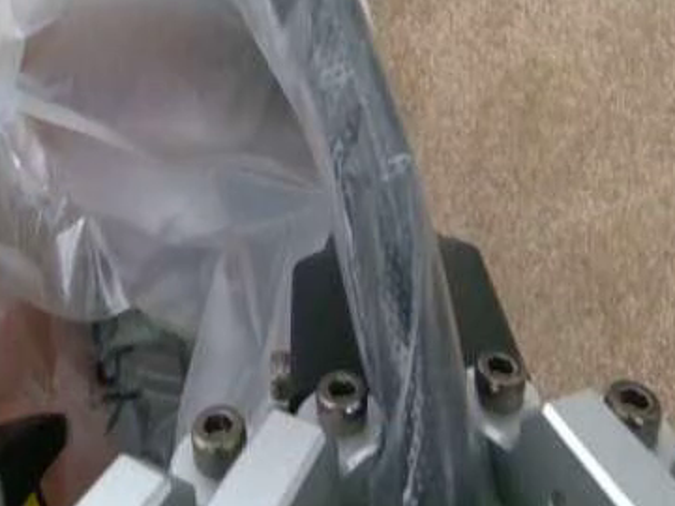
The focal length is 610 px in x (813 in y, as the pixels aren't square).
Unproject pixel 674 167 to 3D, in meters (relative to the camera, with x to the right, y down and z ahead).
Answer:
(0.218, -0.042, 0.403)

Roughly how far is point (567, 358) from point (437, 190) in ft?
0.43

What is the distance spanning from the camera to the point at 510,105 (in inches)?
18.13

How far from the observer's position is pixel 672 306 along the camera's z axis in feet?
1.25

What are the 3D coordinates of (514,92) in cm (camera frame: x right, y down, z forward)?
(13.3, -9.1, 46.3)

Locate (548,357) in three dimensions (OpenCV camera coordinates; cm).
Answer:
(13.4, 5.0, 39.8)

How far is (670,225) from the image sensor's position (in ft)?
1.29

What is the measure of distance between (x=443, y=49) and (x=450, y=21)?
0.02 m

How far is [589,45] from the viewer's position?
45.2 centimetres

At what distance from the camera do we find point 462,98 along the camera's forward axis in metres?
0.48

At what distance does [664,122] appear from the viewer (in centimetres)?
41.4

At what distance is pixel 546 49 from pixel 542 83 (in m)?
0.02

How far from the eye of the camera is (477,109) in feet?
1.54

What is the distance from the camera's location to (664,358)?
37.2cm

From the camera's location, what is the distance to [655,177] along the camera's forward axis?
0.41 meters
